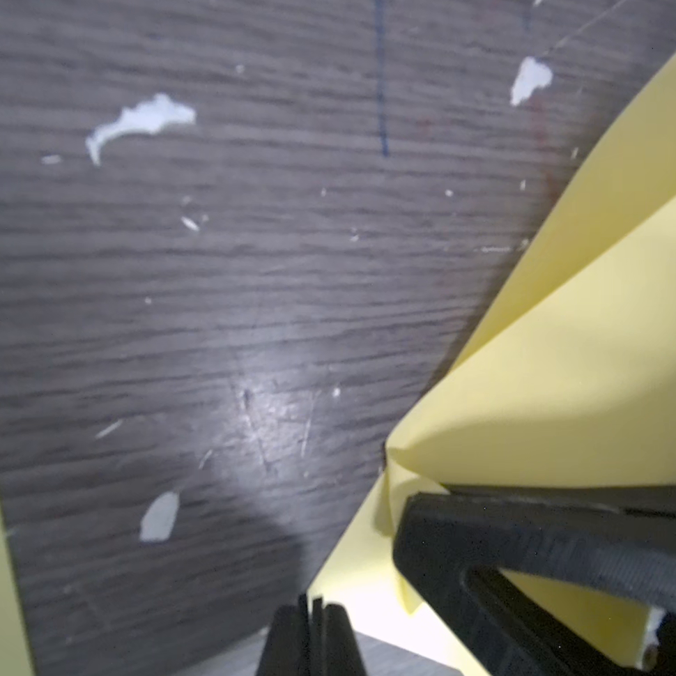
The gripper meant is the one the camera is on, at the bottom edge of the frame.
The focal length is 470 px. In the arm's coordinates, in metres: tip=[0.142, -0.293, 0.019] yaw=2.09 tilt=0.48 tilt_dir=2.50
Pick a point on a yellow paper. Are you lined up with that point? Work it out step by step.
Yellow paper: pixel (564, 398)
Where the gripper would land: (280, 615)
Gap right in the picture: about 0.067 m
Gap up in the picture: about 0.040 m
Picture right, in the arm's axes = (cos(yaw), sin(yaw)) = (cos(2.09), sin(2.09)) = (-0.496, 0.868)
Picture up, in the arm's axes = (-sin(yaw), cos(yaw)) = (-0.868, -0.496)
Move = gap right * picture right + gap up * picture up = 0.067 * (-0.496, 0.868) + 0.040 * (-0.868, -0.496) = (-0.068, 0.038) m
Target = tip + move = (0.142, -0.293) + (-0.068, 0.038) = (0.074, -0.255) m
Length of the move = sqrt((-0.068)^2 + 0.038^2) = 0.078 m
Lined up (within 0.02 m)? 0.078 >= 0.02, so no
